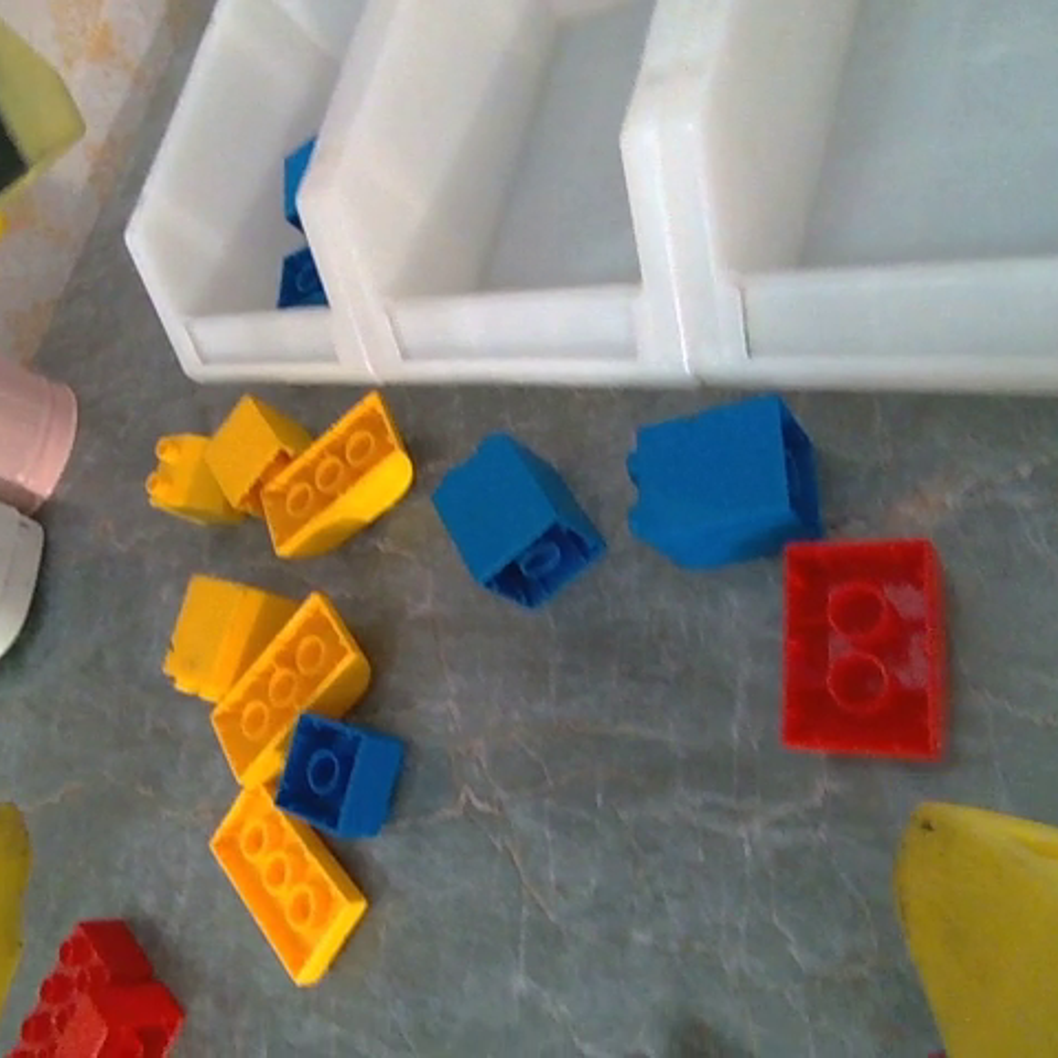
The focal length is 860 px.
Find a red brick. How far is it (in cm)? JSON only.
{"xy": [865, 644], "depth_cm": 19.4}
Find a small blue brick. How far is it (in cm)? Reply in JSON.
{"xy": [338, 772], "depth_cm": 27.2}
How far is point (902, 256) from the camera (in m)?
0.235
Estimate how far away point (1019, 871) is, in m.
0.074
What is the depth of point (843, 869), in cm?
20.0
